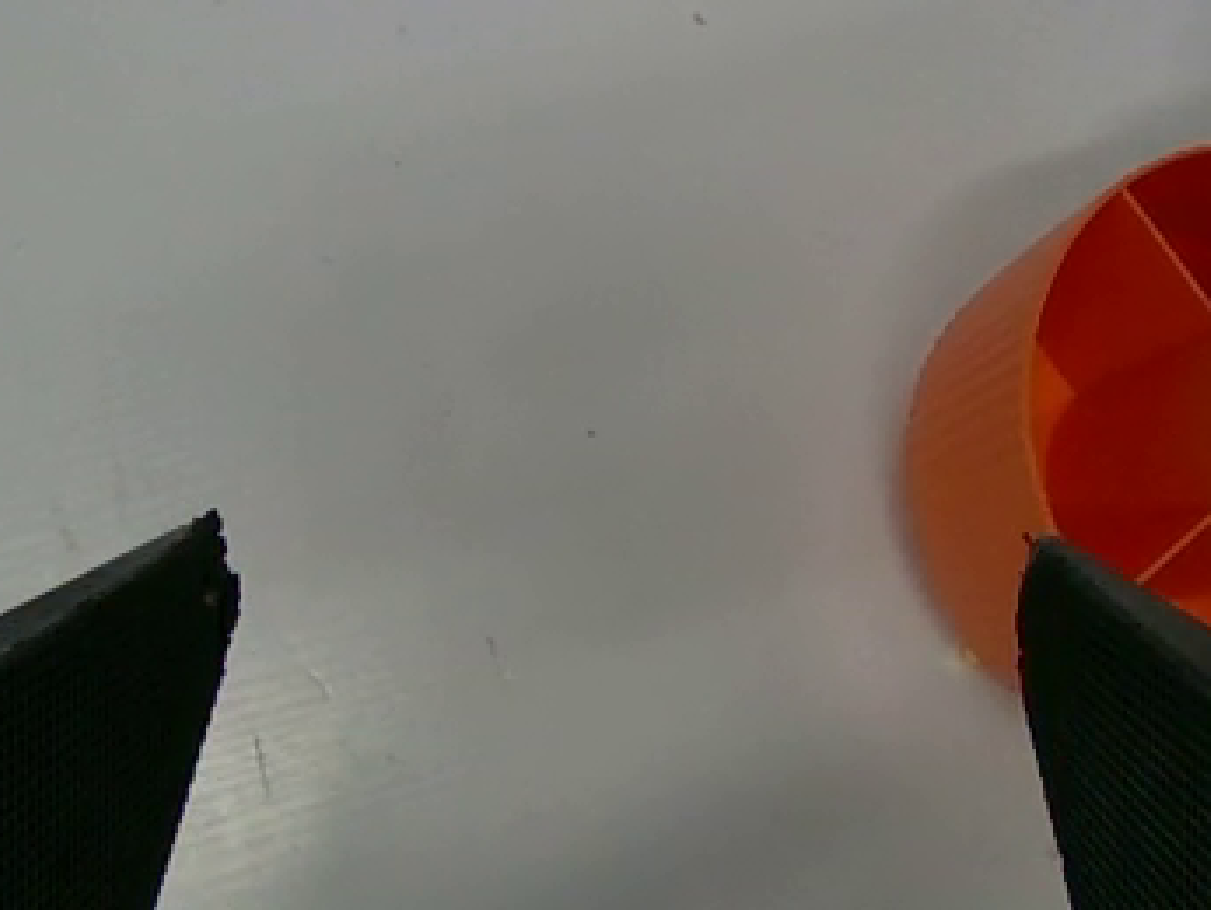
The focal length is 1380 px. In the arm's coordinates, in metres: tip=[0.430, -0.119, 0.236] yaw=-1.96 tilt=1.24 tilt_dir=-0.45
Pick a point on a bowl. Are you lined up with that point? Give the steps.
Bowl: at (974, 425)
Going straight down, the gripper lands at: (493, 751)
Gap right in the picture ≈ 0.105 m
Gap up in the picture ≈ 0.072 m
Picture right, in the arm's axes = (cos(yaw), sin(yaw)) = (cos(-1.96), sin(-1.96)) = (-0.379, -0.925)
Picture up, in the arm's axes = (-sin(yaw), cos(yaw)) = (0.925, -0.379)
Move = gap right × picture right + gap up × picture up = 0.105 × (-0.379, -0.925) + 0.072 × (0.925, -0.379) = (0.027, -0.124) m
New position = tip + move = (0.430, -0.119) + (0.027, -0.124) = (0.457, -0.243) m
Length of the move = √(0.027² + (-0.124)²) = 0.127 m
Lined up (within 0.02 m)? 0.127 ≥ 0.02, so no
